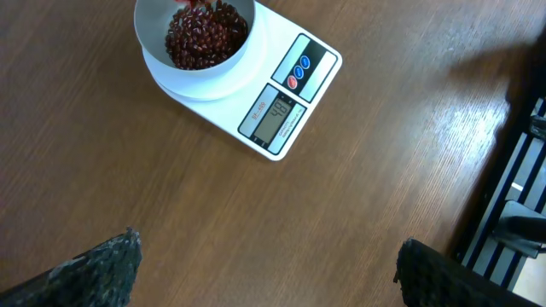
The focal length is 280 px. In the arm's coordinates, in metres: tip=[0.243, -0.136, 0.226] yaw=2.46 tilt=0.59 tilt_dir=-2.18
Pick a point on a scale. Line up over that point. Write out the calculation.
Scale: at (271, 120)
Where the gripper would land: (282, 207)
Error right in the picture ≈ -0.012 m
Error up in the picture ≈ 0.101 m
Picture right, in the arm's axes = (cos(yaw), sin(yaw)) = (cos(2.46), sin(2.46)) = (-0.777, 0.630)
Picture up, in the arm's axes = (-sin(yaw), cos(yaw)) = (-0.630, -0.777)
Move = error right × picture right + error up × picture up = -0.012 × (-0.777, 0.630) + 0.101 × (-0.630, -0.777) = (-0.054, -0.086) m
Target = tip + move = (0.243, -0.136) + (-0.054, -0.086) = (0.189, -0.222) m
Distance to move = √((-0.054)² + (-0.086)²) = 0.102 m
Lined up to begin with (within 0.02 m)? 0.102 ≥ 0.02, so no
